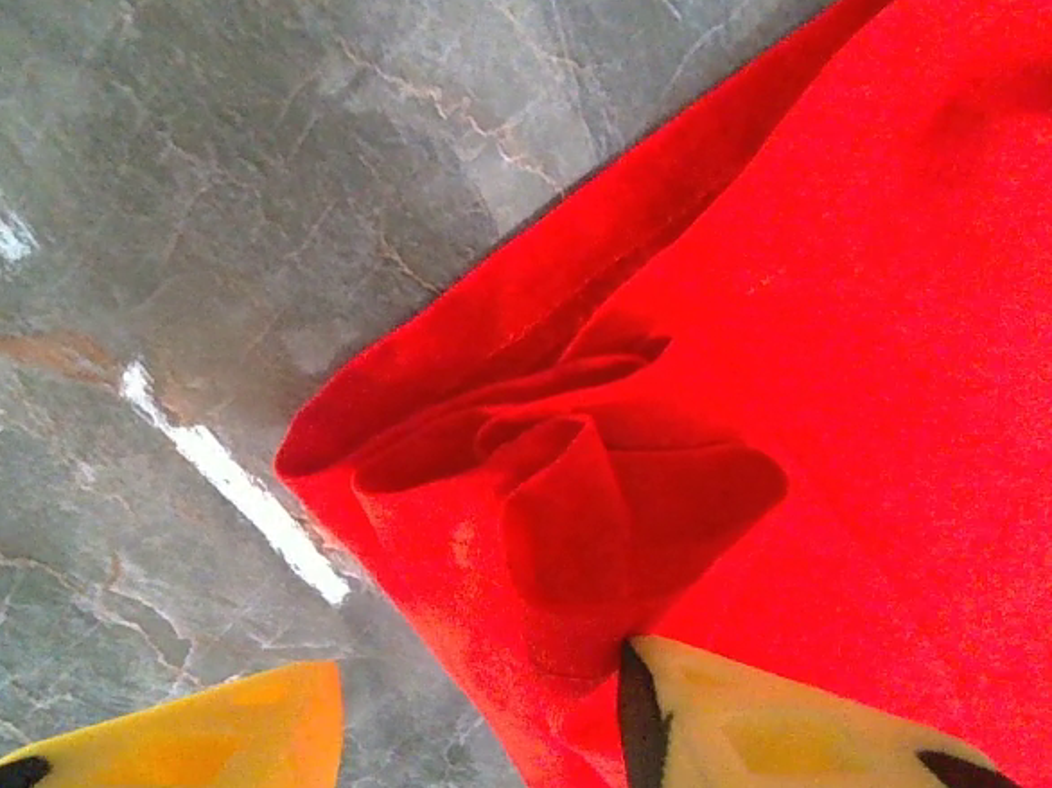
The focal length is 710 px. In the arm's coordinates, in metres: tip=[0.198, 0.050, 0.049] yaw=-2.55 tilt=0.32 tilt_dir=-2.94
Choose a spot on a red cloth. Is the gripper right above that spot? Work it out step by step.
Red cloth: pixel (806, 277)
Spot straight below the gripper: (449, 595)
Offset right in the image ~ 0.066 m
Offset up in the image ~ 0.035 m
Image right, in the arm's axes = (cos(yaw), sin(yaw)) = (cos(-2.55), sin(-2.55)) = (-0.830, -0.558)
Image up, in the arm's axes = (-sin(yaw), cos(yaw)) = (0.558, -0.830)
Move = offset right * image right + offset up * image up = 0.066 * (-0.830, -0.558) + 0.035 * (0.558, -0.830) = (-0.035, -0.066) m
Target = tip + move = (0.198, 0.050) + (-0.035, -0.066) = (0.163, -0.016) m
Distance to move = sqrt((-0.035)**2 + (-0.066)**2) = 0.075 m
Lined up (within 0.02 m)? 0.075 >= 0.02, so no
